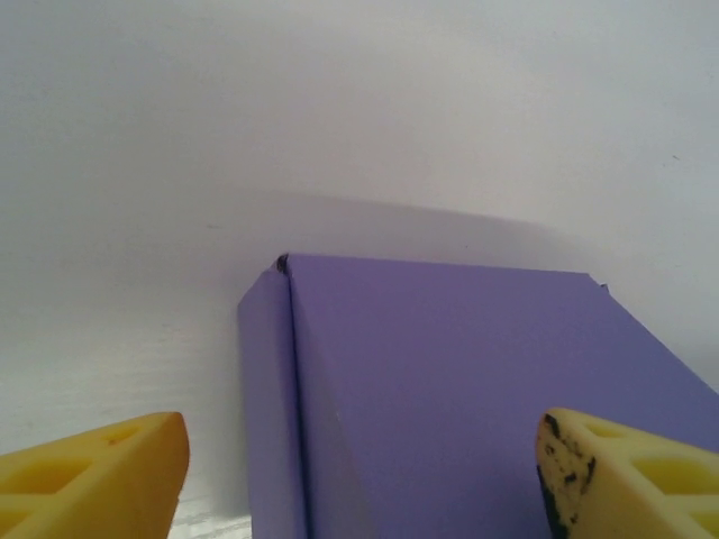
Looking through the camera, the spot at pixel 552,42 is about 23.5 centimeters away.
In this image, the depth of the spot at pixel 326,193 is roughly 17.3 centimeters.
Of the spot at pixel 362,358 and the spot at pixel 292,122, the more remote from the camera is the spot at pixel 292,122.
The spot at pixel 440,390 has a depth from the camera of 11.7 centimeters.
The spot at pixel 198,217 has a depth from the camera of 15.1 centimeters.
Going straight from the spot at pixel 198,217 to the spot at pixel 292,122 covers 5.1 centimeters.
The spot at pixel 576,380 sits 13.8 centimeters from the camera.
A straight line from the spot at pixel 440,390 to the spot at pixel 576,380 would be 5.2 centimeters long.
